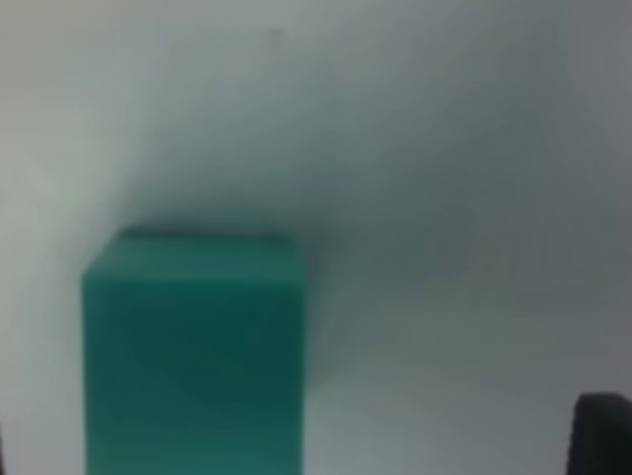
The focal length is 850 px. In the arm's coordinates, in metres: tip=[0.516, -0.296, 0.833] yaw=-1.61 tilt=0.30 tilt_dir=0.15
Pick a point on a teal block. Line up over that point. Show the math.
Teal block: pixel (195, 359)
Going straight down, the gripper lands at: (265, 377)
Offset right in the picture ~ -0.012 m
Offset up in the picture ~ 0.004 m
Picture right, in the arm's axes = (cos(yaw), sin(yaw)) = (cos(-1.61), sin(-1.61)) = (-0.039, -0.999)
Picture up, in the arm's axes = (-sin(yaw), cos(yaw)) = (0.999, -0.039)
Move = offset right * picture right + offset up * picture up = -0.012 * (-0.039, -0.999) + 0.004 * (0.999, -0.039) = (0.004, 0.012) m
Goal = tip + move = (0.516, -0.296) + (0.004, 0.012) = (0.520, -0.284) m
Distance to move = sqrt(0.004**2 + 0.012**2) = 0.013 m
Already lined up (within 0.02 m)? 0.013 < 0.02, so yes
